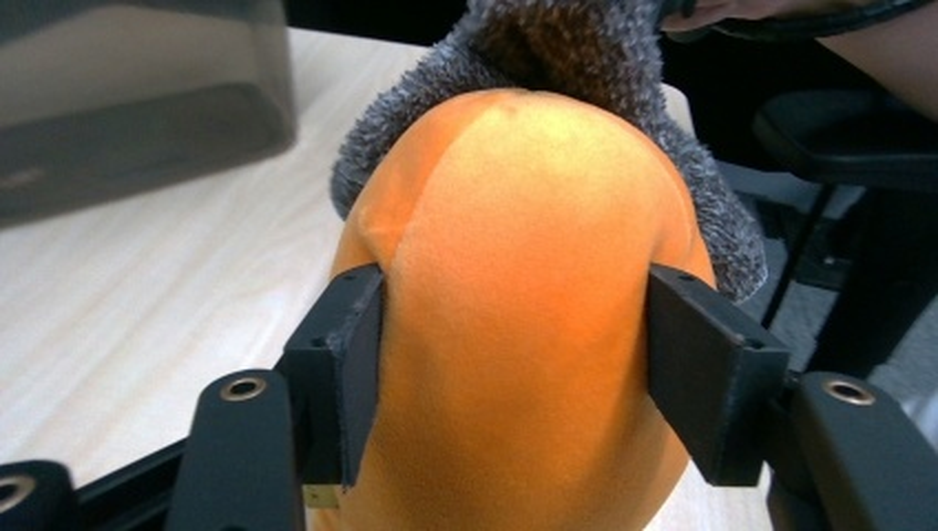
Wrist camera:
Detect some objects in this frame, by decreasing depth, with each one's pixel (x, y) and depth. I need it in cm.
- black office chair: [870, 140]; 30.2 cm
- gray plastic bin: [100, 100]; 24.2 cm

